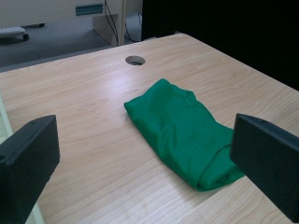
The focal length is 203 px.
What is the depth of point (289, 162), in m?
0.065
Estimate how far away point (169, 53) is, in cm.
53.9
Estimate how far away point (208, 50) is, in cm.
56.7
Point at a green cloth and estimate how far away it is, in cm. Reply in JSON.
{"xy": [179, 128], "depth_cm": 31.5}
